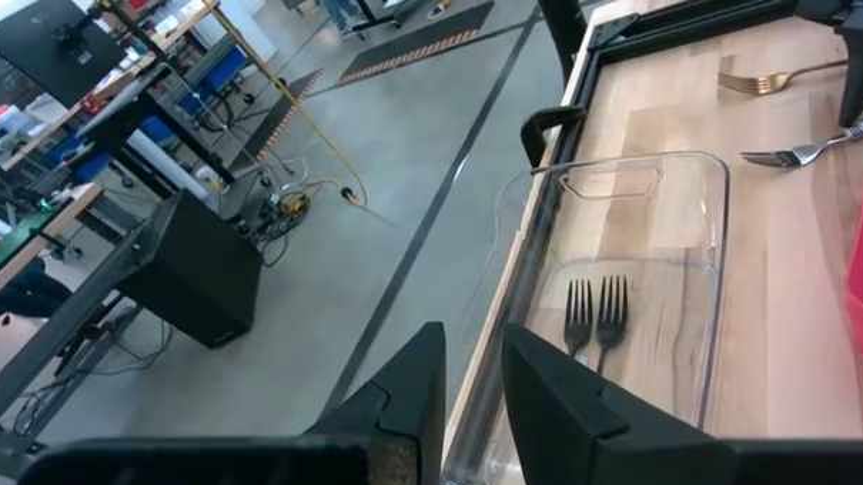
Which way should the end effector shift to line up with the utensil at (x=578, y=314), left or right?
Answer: Right.
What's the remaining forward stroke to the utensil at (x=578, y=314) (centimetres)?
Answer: About 25.8 cm.
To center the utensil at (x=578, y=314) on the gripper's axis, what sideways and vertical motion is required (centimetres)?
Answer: 11.4 cm right, then 12.2 cm down.
